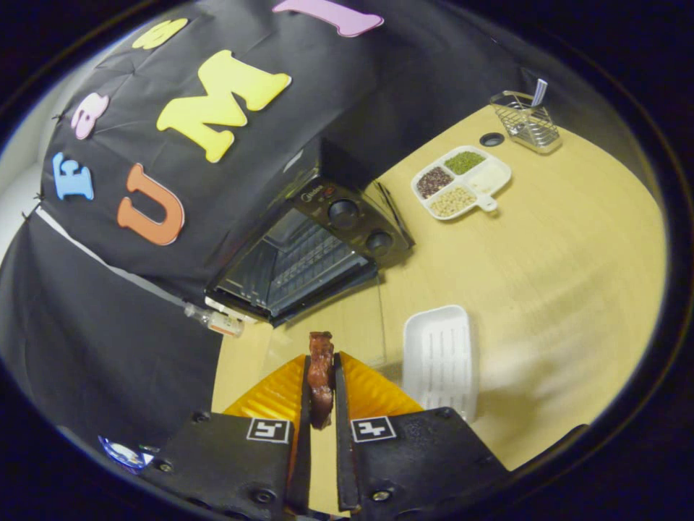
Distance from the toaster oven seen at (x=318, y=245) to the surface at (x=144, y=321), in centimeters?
85.8cm
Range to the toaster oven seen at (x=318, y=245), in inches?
18.1in
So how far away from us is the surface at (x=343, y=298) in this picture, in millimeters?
410mm
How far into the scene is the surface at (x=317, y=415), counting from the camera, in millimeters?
84mm
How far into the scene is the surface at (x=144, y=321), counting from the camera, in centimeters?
64.9cm
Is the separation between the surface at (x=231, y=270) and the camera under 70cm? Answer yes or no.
yes
